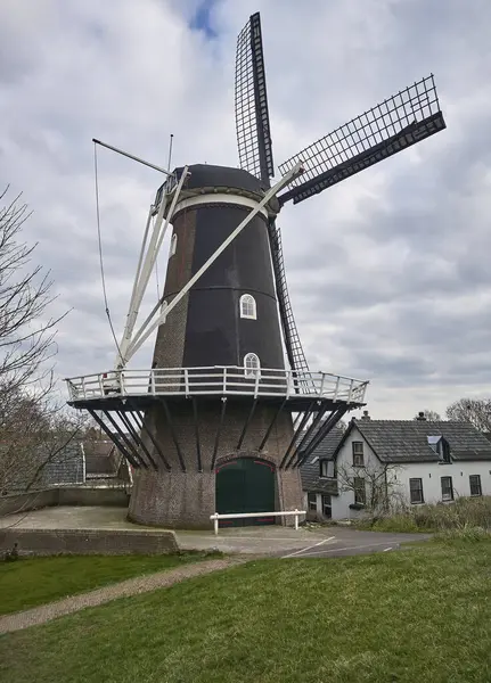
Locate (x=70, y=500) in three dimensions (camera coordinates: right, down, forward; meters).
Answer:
(-7.33, 6.64, 21.62)

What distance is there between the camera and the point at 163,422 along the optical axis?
15.6m

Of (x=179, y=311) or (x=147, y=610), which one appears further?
(x=179, y=311)

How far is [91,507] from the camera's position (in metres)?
20.7

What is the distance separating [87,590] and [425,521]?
9.41m

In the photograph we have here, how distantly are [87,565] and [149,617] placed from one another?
4733 millimetres

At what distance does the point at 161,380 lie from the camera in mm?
16578

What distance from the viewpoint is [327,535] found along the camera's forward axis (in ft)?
44.5

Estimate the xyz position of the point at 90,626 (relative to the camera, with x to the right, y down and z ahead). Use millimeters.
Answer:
(-2203, 4057, 7359)

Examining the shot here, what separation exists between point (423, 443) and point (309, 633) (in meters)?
22.9

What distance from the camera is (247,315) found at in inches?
640

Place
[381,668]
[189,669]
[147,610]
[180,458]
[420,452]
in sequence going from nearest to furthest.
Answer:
[381,668] → [189,669] → [147,610] → [180,458] → [420,452]

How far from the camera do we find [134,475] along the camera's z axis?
17.0 metres

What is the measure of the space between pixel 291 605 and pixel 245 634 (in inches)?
35.5

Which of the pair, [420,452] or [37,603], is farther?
[420,452]

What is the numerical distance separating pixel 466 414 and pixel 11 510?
63241 mm

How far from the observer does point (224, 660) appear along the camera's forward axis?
212 inches

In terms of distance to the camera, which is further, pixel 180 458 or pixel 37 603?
pixel 180 458

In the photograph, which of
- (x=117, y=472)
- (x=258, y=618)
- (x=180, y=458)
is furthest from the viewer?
(x=117, y=472)

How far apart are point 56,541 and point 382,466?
1623 cm

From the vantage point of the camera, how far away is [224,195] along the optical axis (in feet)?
56.6

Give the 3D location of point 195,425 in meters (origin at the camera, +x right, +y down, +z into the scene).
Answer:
(-1.34, 2.24, 13.88)

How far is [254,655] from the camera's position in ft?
17.5
